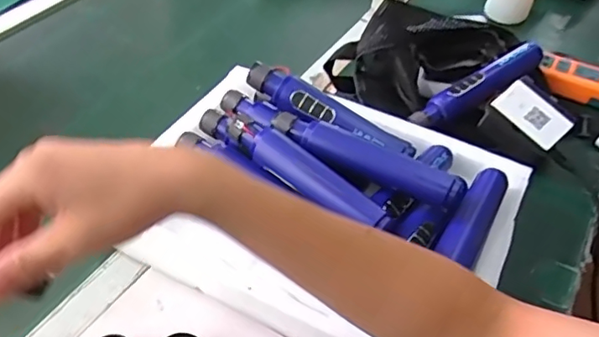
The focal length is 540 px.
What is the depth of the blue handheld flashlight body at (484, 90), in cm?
65.2
